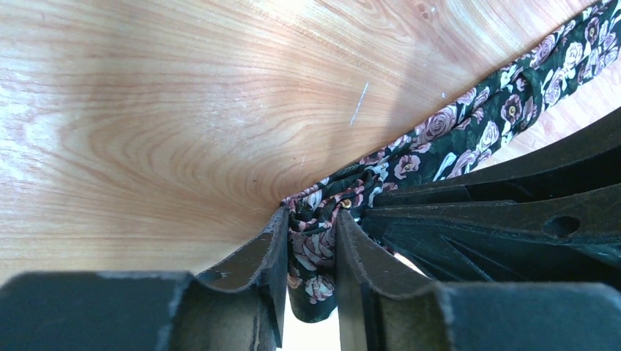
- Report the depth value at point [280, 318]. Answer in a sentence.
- I'd say 10.2 centimetres.
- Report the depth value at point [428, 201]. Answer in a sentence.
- I'd say 14.6 centimetres.
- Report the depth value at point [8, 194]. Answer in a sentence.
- I'd say 9.3 centimetres.
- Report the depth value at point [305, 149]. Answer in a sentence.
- I'd say 15.0 centimetres.
